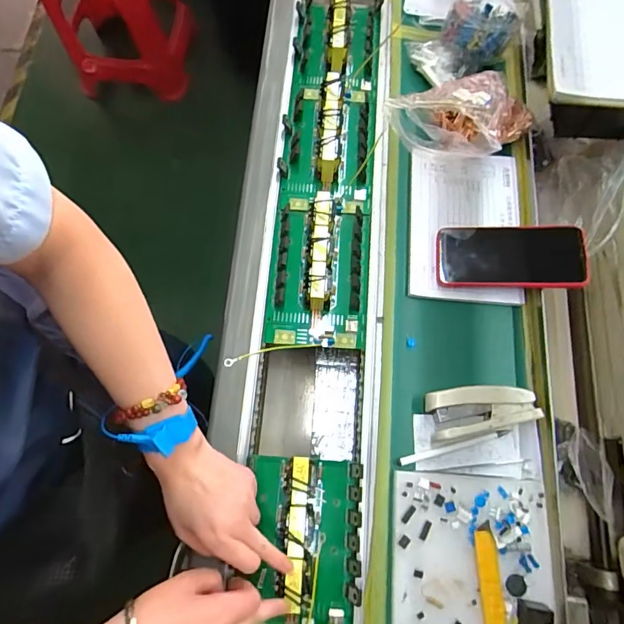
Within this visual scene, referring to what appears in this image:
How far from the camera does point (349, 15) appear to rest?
0.62 m

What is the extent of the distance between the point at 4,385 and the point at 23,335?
0.150 ft

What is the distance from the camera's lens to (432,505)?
458 millimetres

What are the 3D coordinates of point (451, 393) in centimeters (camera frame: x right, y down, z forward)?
(15.1, 8.9, 47.7)

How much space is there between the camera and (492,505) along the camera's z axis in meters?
0.46

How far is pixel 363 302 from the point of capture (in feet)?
1.78

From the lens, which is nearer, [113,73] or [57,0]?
[57,0]

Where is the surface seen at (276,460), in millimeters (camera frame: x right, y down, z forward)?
(-40, 166, 494)

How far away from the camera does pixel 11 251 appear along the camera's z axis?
0.906ft

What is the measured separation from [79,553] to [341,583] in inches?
9.90

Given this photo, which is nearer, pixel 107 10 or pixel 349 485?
pixel 349 485

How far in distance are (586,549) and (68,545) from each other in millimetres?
584

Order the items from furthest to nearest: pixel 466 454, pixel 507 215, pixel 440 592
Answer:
pixel 507 215 > pixel 466 454 > pixel 440 592

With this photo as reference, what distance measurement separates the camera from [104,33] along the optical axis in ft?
5.82

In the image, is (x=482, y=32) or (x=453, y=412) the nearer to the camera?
(x=453, y=412)

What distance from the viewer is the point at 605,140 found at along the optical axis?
0.57 meters

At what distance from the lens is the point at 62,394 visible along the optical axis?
0.41 metres

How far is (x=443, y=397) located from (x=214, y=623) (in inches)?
11.64

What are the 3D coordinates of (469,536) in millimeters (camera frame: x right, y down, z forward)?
(161, 229, 450)

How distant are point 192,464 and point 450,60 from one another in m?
0.62

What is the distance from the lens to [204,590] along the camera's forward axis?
0.36 meters

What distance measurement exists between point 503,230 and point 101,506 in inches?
20.69

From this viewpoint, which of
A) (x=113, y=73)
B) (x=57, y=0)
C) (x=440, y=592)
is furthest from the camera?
(x=113, y=73)
